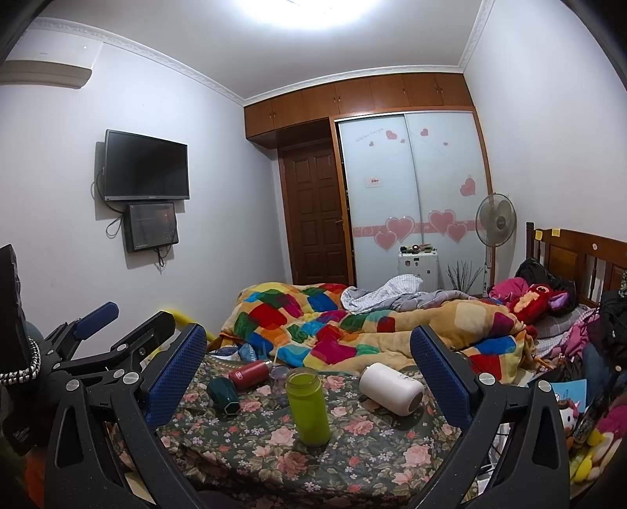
Question: i need the depth for the white cup near column 392, row 387
A rough figure will do.
Answer: 409 mm

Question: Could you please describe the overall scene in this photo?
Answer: This is a bedroom with white walls, a wall-mounted screen, a brown wooden door and a wardrobe decorated with pink hearts. A colourful patchwork blanket lies rumpled on the bed, with clothes and soft toys piled on the right. In front, two gripper jaws with blue pads frame several cups and bottles on a dark floral cloth.

Question: At what distance from the camera does the red bottle near column 250, row 373 appear? A rough figure will do.
Answer: 573 mm

Question: Tell me how far into the scene the point at column 471, row 325 sits, measured from the camera. A rough figure will do.
Answer: 672 mm

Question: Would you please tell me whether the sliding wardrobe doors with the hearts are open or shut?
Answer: The sliding wardrobe doors are shut.

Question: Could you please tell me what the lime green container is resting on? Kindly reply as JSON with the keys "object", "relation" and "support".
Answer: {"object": "lime green container", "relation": "on", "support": "floral fabric"}

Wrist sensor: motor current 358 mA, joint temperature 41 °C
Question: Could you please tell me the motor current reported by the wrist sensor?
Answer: The wrist sensor reports a motor current of 358 mA.

